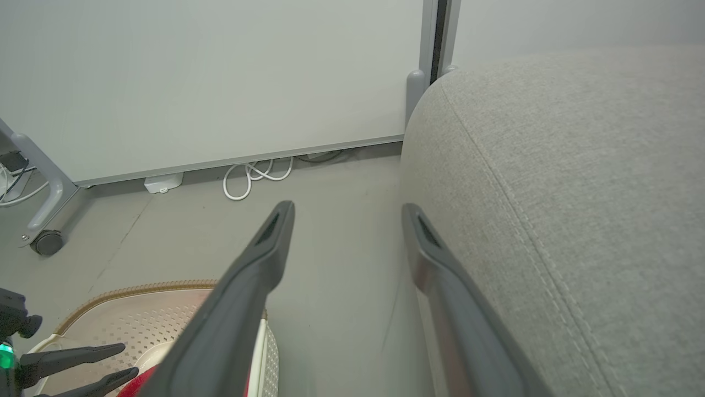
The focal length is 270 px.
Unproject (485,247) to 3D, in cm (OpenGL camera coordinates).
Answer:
(9.2, -3.4, -18.1)

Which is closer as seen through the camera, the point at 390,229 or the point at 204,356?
the point at 204,356

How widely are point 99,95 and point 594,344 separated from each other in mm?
835

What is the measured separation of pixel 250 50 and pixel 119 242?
0.552m

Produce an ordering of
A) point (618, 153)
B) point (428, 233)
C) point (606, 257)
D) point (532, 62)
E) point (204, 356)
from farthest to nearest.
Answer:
point (532, 62) > point (618, 153) > point (606, 257) > point (428, 233) > point (204, 356)

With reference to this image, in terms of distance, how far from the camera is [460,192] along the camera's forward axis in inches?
8.76

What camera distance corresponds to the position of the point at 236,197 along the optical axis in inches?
27.89

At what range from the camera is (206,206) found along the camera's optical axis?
697 mm

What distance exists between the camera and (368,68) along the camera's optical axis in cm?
57.7

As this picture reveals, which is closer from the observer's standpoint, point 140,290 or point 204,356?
point 204,356

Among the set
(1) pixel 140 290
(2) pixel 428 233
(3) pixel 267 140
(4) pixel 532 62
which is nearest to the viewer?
(2) pixel 428 233

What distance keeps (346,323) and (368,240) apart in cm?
17.9

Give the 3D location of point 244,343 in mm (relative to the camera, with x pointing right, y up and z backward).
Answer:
(-26, -36, -66)

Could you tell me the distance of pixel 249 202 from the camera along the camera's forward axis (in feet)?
2.277

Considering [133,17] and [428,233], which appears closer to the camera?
[428,233]

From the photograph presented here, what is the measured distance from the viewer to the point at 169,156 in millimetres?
679

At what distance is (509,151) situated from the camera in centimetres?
20.5

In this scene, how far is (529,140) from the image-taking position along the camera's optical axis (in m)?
0.202

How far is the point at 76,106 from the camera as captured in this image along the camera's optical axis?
0.563 metres

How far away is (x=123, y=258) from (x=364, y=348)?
0.579m

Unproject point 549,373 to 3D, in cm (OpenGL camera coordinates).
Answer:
(9.7, -8.5, -12.4)

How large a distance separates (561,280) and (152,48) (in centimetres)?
70.2

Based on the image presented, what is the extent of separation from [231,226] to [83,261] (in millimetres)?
351
